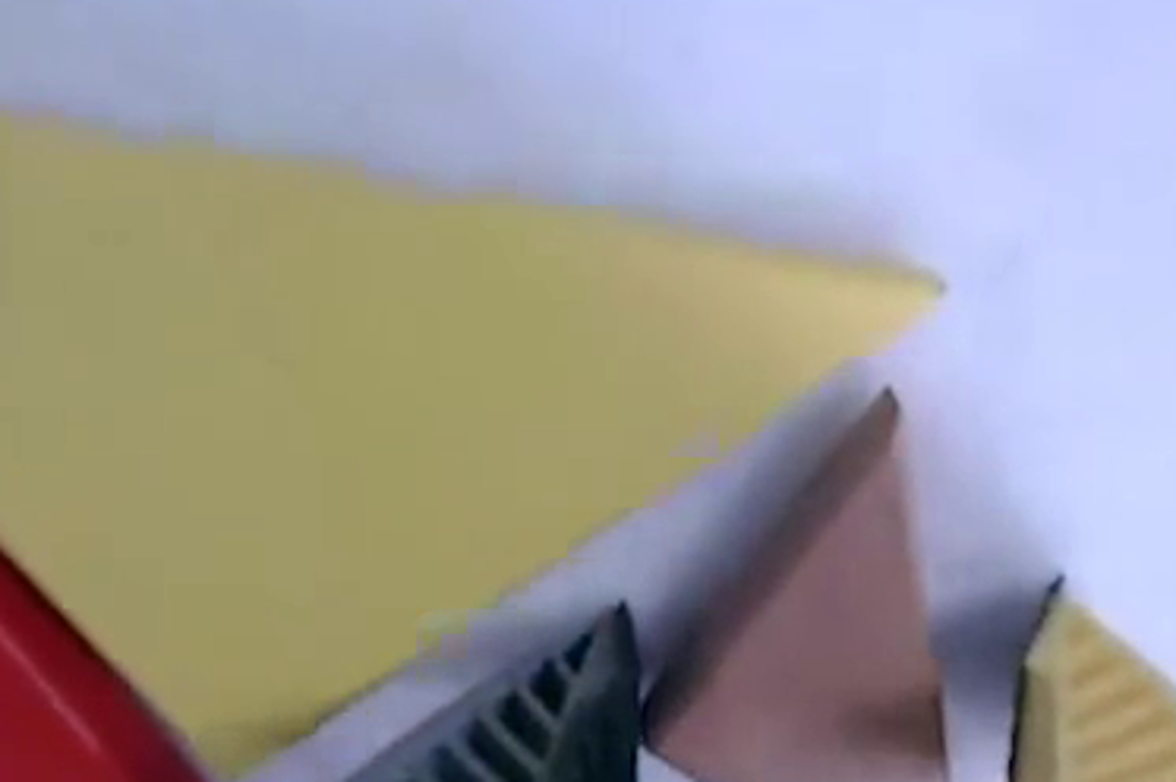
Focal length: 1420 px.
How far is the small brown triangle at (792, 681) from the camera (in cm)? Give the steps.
True size ≈ 2.3 cm
Edges: (652, 697), (937, 665)
Size in the image = √((937 - 652)² + (697 - 665)²) = 287 px
Depth = focal length · true size / size in the image = 1420 · 2.3 / 287 = 11.4 cm
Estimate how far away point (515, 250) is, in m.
0.101
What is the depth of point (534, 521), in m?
0.107
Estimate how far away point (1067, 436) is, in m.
0.115
